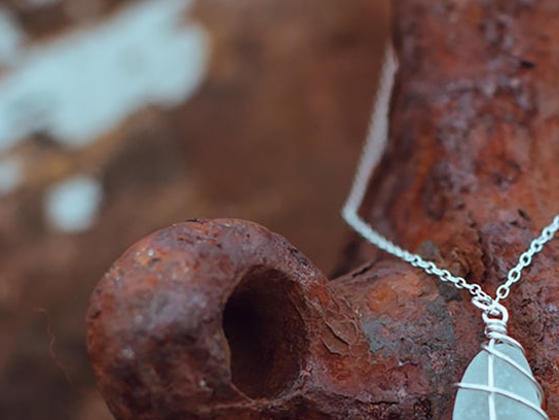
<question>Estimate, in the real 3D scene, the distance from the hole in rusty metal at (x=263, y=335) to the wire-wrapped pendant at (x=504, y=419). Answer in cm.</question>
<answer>About 3.0 cm.</answer>
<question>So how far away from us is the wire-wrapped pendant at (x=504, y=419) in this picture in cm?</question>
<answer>27.4 cm from the camera.</answer>
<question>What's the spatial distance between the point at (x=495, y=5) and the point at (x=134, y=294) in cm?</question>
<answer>7.3 cm</answer>
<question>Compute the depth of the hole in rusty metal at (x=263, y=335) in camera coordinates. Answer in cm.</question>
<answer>27.0 cm or so.</answer>
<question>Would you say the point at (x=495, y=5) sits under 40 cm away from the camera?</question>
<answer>Yes</answer>
